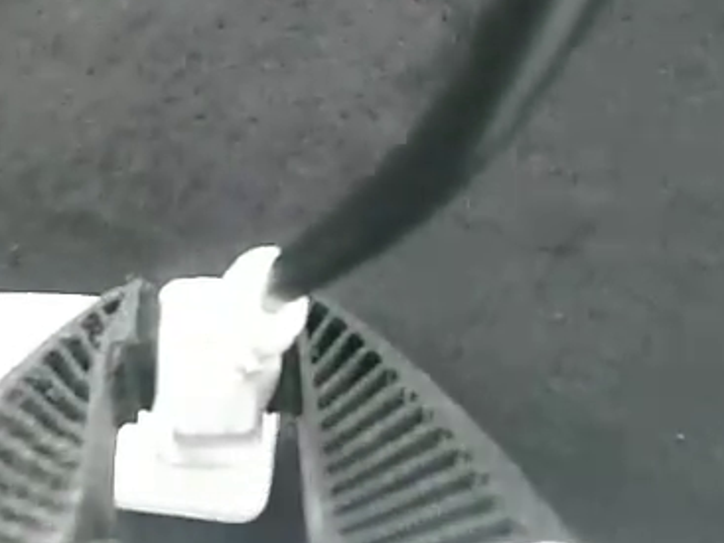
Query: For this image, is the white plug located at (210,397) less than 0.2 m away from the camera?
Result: yep
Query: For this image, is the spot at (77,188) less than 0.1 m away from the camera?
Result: nope
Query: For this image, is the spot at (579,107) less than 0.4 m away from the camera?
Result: yep
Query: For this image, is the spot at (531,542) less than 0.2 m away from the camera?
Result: yep
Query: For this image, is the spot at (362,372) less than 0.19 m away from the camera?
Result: yep
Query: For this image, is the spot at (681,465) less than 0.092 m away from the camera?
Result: nope
